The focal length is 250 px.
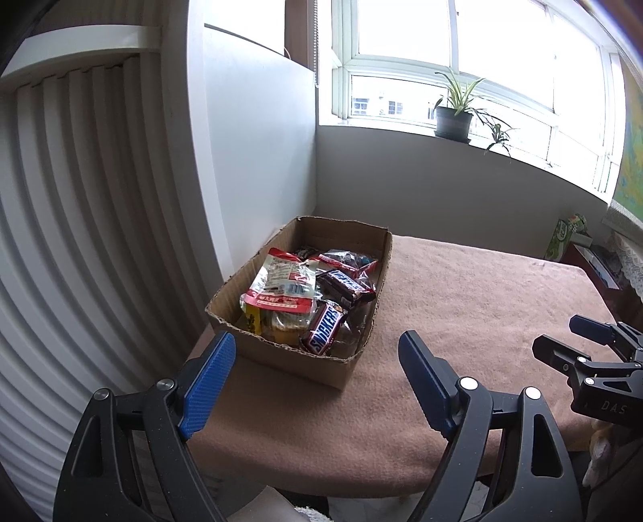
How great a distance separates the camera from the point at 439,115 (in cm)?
67.8

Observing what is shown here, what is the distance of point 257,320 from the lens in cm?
26.3

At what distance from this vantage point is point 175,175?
248mm

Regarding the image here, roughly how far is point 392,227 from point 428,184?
0.222 m

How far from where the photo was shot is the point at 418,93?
117.9cm

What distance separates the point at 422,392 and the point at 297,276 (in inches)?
9.01

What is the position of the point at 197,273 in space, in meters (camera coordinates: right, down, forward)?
(-0.181, 0.010, 0.344)

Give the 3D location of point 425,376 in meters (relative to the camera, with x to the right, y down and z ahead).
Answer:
(0.040, 0.040, 0.079)

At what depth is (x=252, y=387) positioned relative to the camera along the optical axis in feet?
0.752

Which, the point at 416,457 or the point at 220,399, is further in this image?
the point at 220,399

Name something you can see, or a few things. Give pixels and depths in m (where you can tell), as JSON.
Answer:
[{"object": "shallow cardboard box", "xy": [257, 349], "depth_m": 0.226}, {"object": "ribbed radiator panel", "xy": [80, 241]}, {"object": "potted plant", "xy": [453, 116], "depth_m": 0.633}, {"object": "red-and-white snack bag", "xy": [283, 282], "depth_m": 0.288}]

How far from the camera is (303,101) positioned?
23.37 inches

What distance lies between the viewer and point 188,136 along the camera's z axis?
0.706ft

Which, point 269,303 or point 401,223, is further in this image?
point 401,223

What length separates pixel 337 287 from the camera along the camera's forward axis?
28.3cm

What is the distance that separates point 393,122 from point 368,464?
166.5 centimetres

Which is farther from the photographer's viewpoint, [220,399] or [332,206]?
[332,206]

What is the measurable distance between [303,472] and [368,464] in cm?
5.7
